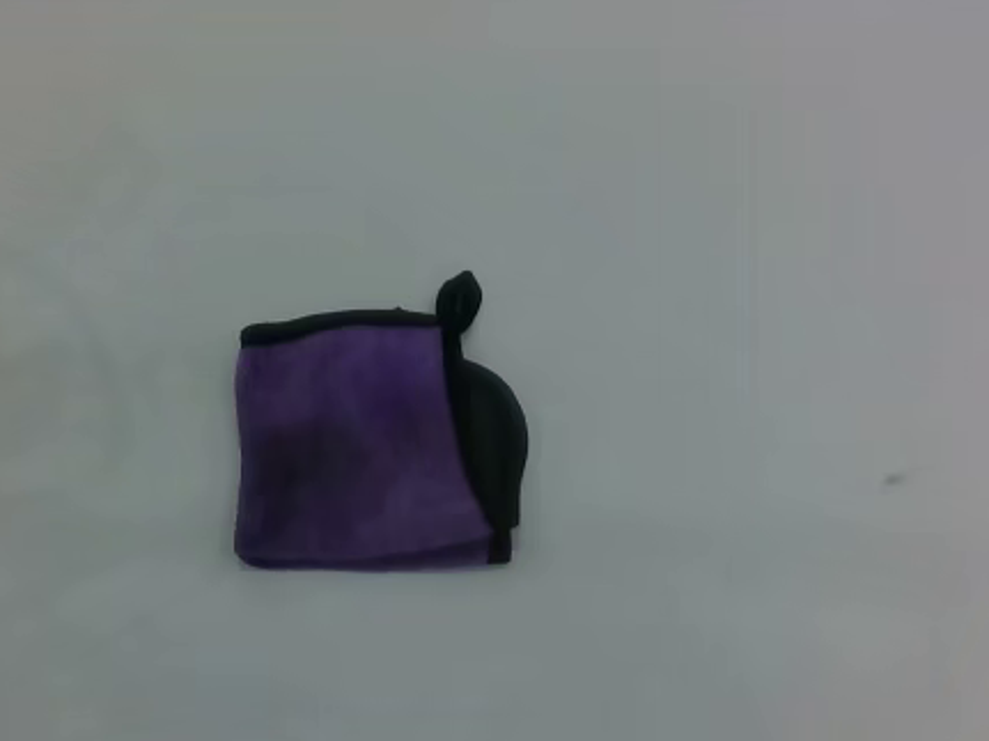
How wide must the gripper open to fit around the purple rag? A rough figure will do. around 12 centimeters
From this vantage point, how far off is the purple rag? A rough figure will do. around 58 centimeters
